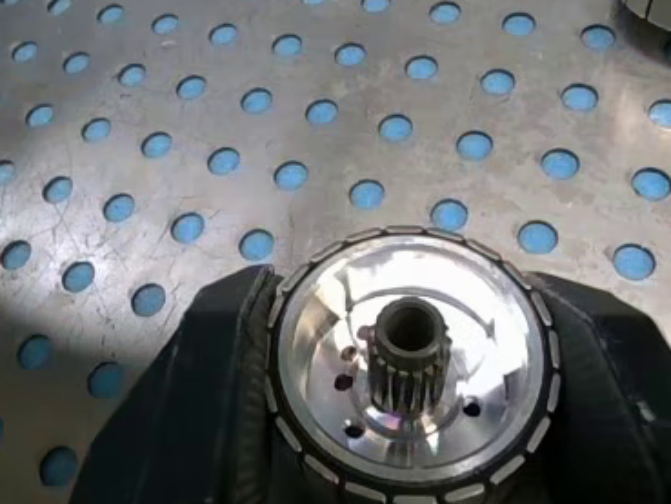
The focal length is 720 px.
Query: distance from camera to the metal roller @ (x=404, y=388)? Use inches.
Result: Roughly 3.3 inches from the viewpoint.
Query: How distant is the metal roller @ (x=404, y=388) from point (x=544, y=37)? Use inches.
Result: About 3.6 inches, straight-line.
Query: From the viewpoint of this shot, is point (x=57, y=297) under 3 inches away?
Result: No.
